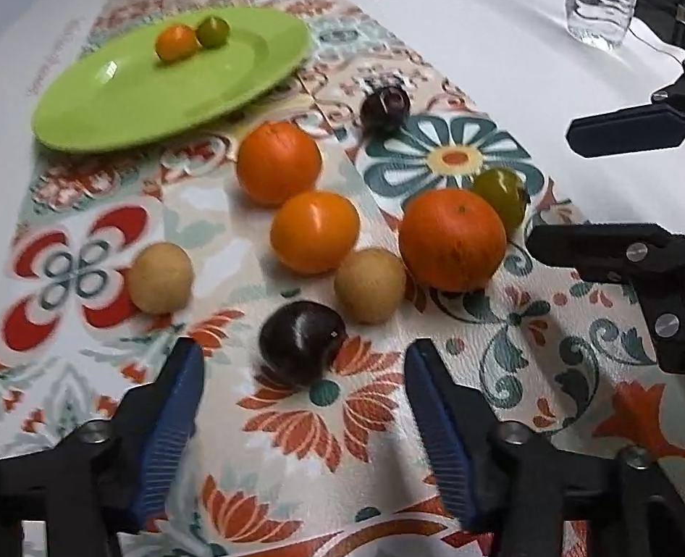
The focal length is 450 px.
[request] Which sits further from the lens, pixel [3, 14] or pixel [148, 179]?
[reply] pixel [3, 14]
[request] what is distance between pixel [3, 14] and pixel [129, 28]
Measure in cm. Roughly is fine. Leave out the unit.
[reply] 175
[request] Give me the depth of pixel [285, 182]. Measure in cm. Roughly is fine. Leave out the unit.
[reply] 19
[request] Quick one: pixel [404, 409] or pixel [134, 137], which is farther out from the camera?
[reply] pixel [134, 137]
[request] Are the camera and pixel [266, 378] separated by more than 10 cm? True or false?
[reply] True
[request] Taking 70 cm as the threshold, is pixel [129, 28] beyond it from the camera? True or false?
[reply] False
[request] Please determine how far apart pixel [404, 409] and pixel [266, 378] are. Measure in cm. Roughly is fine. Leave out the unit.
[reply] 5
